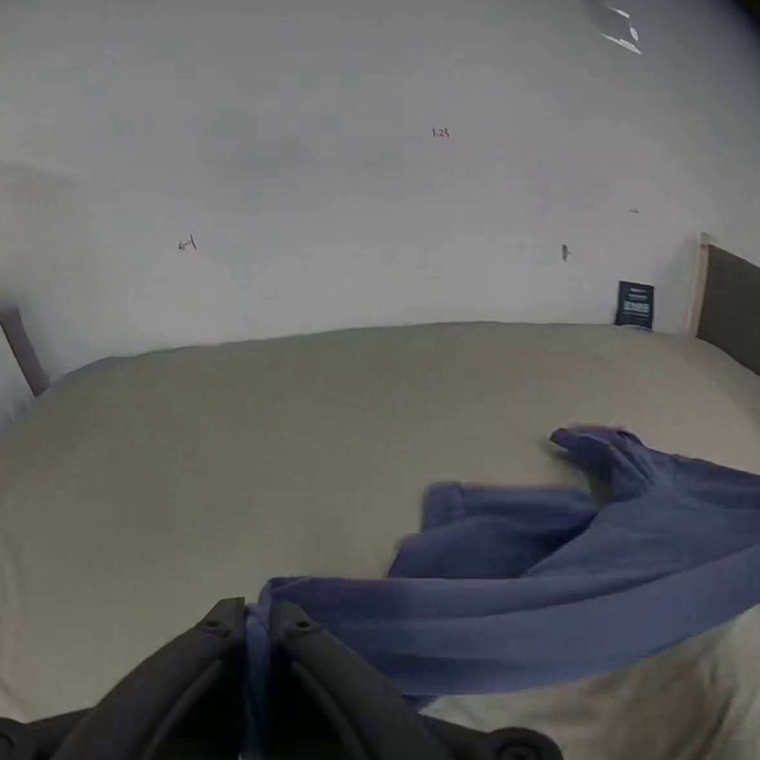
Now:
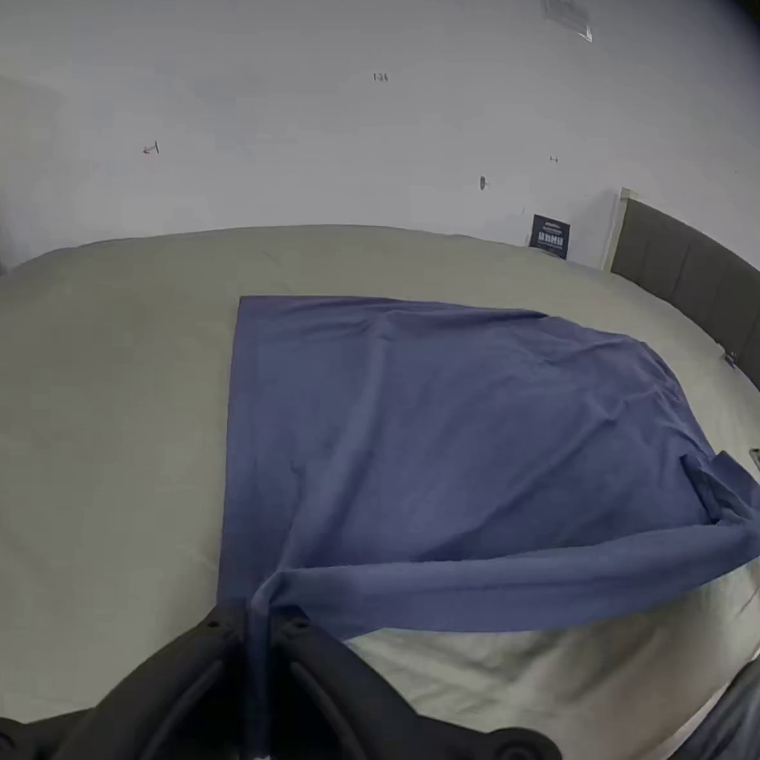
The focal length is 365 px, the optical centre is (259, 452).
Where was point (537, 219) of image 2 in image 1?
[622, 285]
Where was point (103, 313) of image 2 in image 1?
[137, 516]
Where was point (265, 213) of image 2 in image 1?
[326, 313]
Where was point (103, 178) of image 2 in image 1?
[139, 279]
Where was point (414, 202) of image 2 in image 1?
[493, 286]
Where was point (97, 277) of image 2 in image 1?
[135, 428]
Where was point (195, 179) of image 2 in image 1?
[242, 277]
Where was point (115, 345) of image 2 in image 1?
[150, 595]
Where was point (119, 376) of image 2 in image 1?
hidden
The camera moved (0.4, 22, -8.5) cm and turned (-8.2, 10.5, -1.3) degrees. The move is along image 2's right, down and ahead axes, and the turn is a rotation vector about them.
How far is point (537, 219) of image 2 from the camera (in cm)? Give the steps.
Same point in image 1: (622, 285)
Lens distortion: too large to triangulate
Estimated depth ≈ 79.9 cm
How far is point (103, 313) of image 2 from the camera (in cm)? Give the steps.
Same point in image 1: (137, 516)
Lens distortion: too large to triangulate
Estimated depth ≈ 48.6 cm
